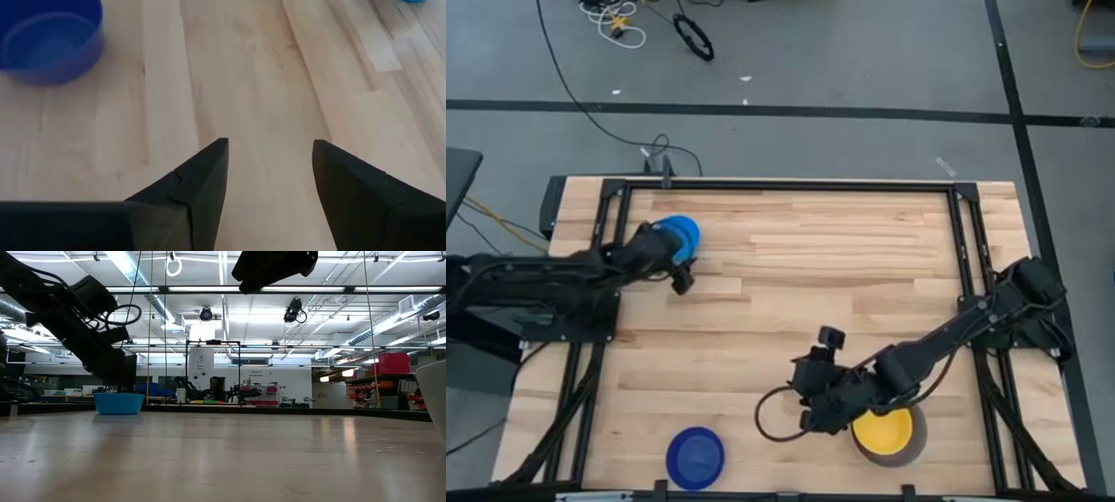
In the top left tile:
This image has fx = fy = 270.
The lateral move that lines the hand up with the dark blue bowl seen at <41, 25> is 251 mm left.
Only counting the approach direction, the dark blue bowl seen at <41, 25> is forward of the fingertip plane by 222 mm.
